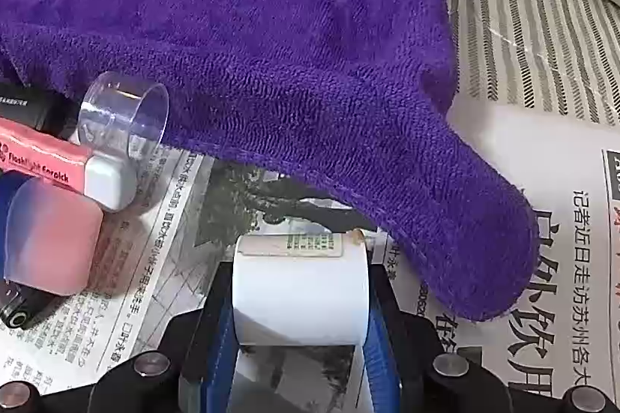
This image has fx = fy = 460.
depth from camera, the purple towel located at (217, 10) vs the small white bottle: farther
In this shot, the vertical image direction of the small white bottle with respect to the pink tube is down.
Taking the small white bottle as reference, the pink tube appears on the left side in the photo.
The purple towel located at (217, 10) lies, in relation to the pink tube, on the right side of it in the image.
